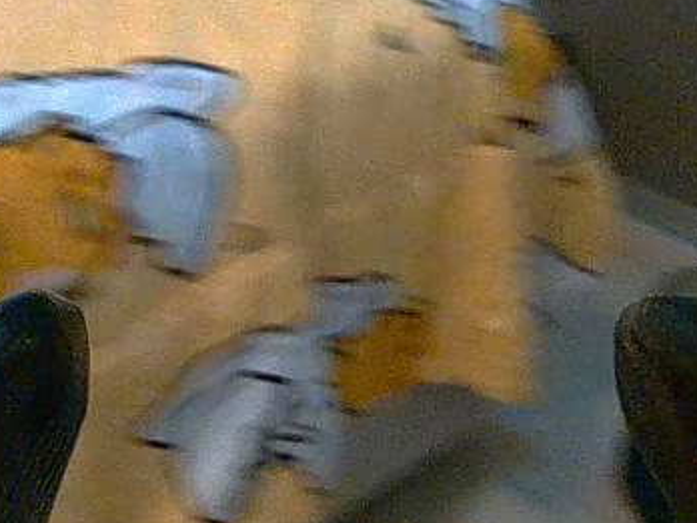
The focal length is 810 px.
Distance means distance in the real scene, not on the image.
spatial distance point (43,307) to point (13,273): 45.2 cm.
point (183,7) distance from lens: 61.6 cm.
distance from point (333,443) to point (73,173): 32.4 cm.
point (491,75) → point (9,431) length: 68.5 cm.
point (73,173) vs point (333,443) closest: Point (73,173).
point (13,273) distance from lens: 50.6 cm.
point (491,75) depth from viewpoint: 71.8 cm.
point (43,307) z-depth: 9.1 cm.
